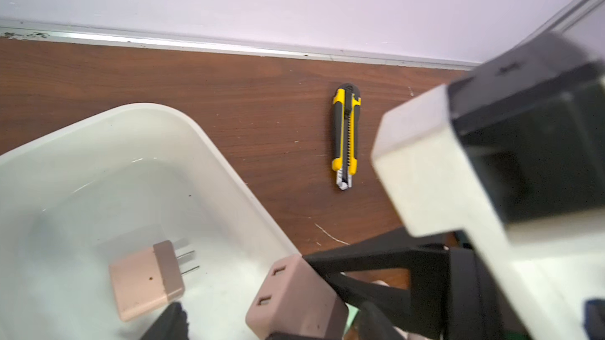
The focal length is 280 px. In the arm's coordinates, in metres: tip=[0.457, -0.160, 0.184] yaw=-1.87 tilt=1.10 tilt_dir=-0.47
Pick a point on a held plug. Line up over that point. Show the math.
Held plug: pixel (294, 303)
Spot straight below the gripper: (201, 336)
Gap right in the picture ≈ 0.029 m
Gap up in the picture ≈ 0.008 m
Picture right, in the arm's axes = (cos(yaw), sin(yaw)) = (cos(-1.87), sin(-1.87)) = (-0.295, -0.956)
Picture up, in the arm's axes = (-sin(yaw), cos(yaw)) = (0.956, -0.295)
Move = gap right * picture right + gap up * picture up = 0.029 * (-0.295, -0.956) + 0.008 * (0.956, -0.295) = (-0.001, -0.030) m
Target = tip + move = (0.457, -0.160) + (-0.001, -0.030) = (0.456, -0.190) m
Distance to move = sqrt((-0.001)^2 + (-0.030)^2) = 0.030 m
Already lined up (within 0.02 m)? 0.030 >= 0.02, so no
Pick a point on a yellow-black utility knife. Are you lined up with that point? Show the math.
Yellow-black utility knife: pixel (345, 136)
Spot straight below the gripper: (201, 336)
Gap right in the picture ≈ 0.157 m
Gap up in the picture ≈ 0.208 m
Picture right, in the arm's axes = (cos(yaw), sin(yaw)) = (cos(-1.87), sin(-1.87)) = (-0.295, -0.956)
Picture up, in the arm's axes = (-sin(yaw), cos(yaw)) = (0.956, -0.295)
Move = gap right * picture right + gap up * picture up = 0.157 * (-0.295, -0.956) + 0.208 * (0.956, -0.295) = (0.153, -0.211) m
Target = tip + move = (0.457, -0.160) + (0.153, -0.211) = (0.610, -0.371) m
Distance to move = sqrt(0.153^2 + (-0.211)^2) = 0.261 m
Lined up (within 0.02 m)? 0.261 >= 0.02, so no
